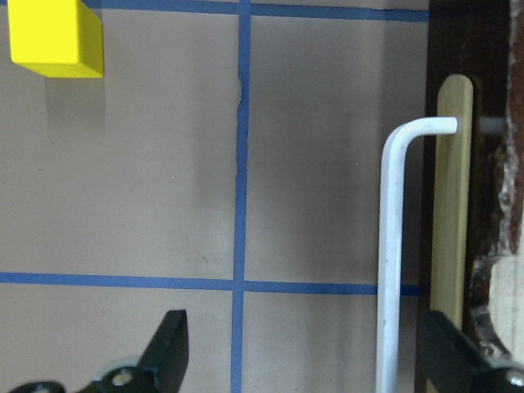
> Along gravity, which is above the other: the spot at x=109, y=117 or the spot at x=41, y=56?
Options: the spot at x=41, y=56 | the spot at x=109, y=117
the spot at x=41, y=56
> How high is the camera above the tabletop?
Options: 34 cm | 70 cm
34 cm
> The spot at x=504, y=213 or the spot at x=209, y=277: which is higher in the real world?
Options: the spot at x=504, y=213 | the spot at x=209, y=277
the spot at x=504, y=213
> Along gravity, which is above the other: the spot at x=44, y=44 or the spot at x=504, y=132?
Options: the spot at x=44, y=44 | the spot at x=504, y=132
the spot at x=504, y=132
